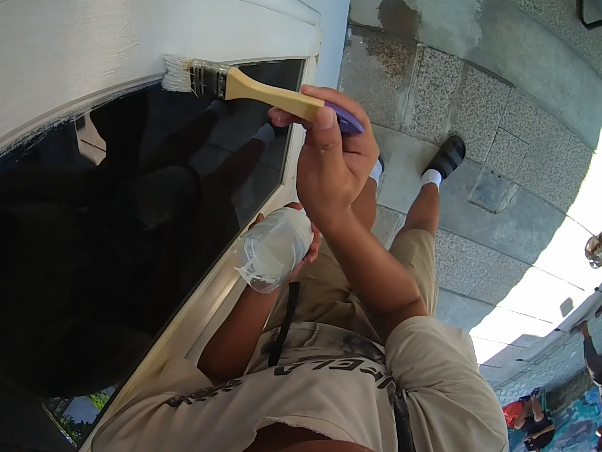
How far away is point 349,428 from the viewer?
16.0 centimetres

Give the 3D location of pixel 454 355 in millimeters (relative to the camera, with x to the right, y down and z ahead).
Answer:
(186, 153, 240)

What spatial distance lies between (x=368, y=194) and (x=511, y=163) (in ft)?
2.50

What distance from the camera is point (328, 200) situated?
21.8 cm

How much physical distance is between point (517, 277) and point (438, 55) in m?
1.36

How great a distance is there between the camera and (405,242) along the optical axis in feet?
2.08

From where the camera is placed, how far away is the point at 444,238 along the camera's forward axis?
4.082 ft

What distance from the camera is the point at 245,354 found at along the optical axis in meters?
0.42

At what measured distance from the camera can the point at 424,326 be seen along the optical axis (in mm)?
300

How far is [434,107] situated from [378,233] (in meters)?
0.72

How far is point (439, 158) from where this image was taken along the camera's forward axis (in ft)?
3.14

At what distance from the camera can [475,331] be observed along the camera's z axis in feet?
5.21

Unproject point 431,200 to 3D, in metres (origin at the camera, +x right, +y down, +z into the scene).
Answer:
(0.471, -0.087, 0.844)

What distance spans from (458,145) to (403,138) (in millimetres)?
252

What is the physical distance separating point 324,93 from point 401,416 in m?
0.29

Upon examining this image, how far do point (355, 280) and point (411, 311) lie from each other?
5.23 inches

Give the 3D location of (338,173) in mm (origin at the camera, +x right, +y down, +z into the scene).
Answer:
(30, -41, 200)

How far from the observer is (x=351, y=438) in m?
0.15
